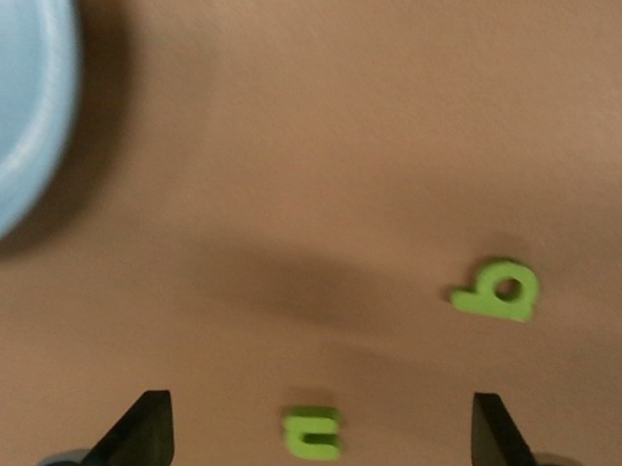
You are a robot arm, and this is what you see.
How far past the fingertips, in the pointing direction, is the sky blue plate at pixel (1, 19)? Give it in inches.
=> 1.9 in
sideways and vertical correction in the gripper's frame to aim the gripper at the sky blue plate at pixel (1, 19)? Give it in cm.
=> left: 12.9 cm / up: 14.2 cm
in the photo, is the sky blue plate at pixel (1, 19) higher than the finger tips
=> yes
